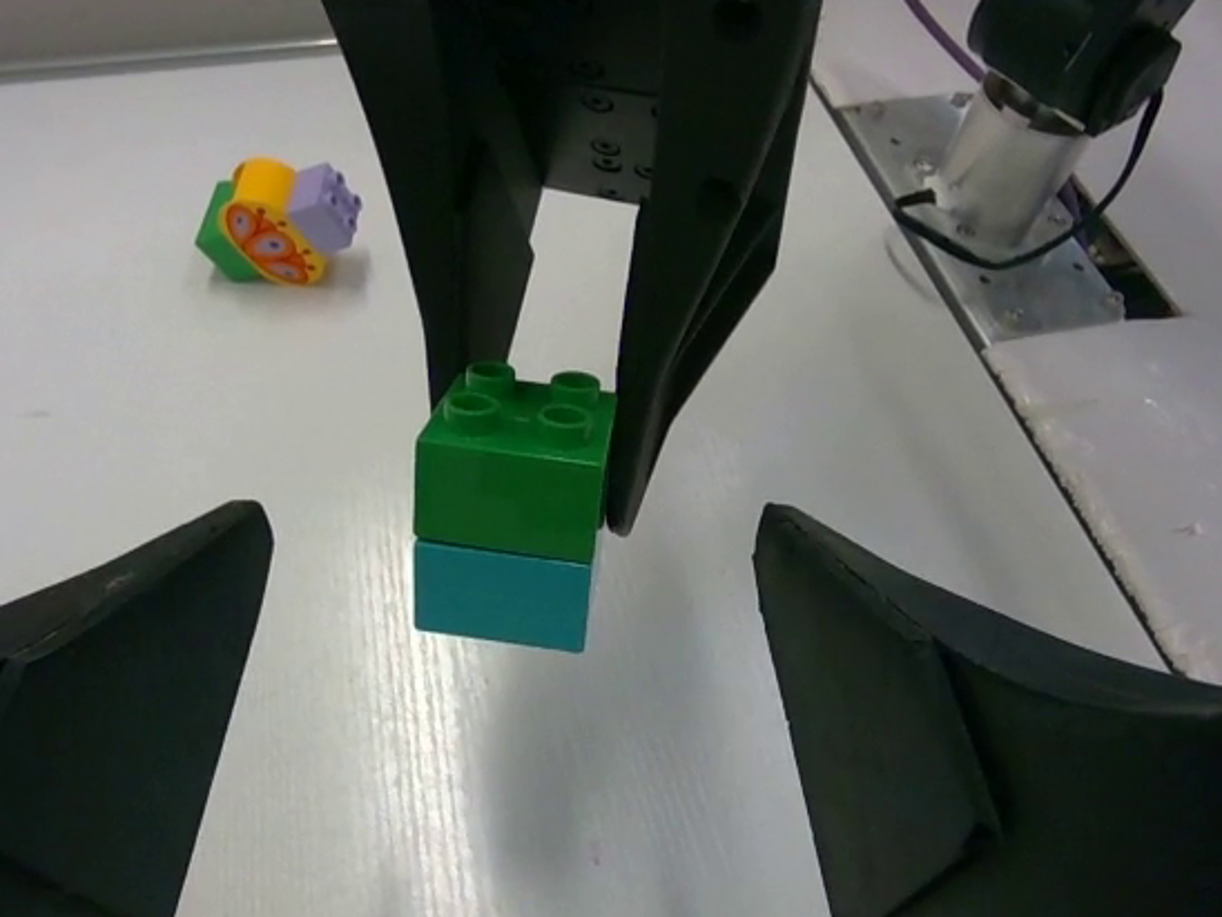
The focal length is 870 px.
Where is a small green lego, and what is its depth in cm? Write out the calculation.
Pixel: (513, 451)
Opposite edges: (417, 446), (605, 471)
Apparent size = sqrt((605 - 417)**2 + (471 - 446)**2) = 190 px
Actual size ~ 3.4 cm
Depth = focal length * actual size / apparent size = 870 * 3.4 / 190 = 15.6 cm
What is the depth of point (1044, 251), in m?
0.479
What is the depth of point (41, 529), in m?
0.385
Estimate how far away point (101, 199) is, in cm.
50.2
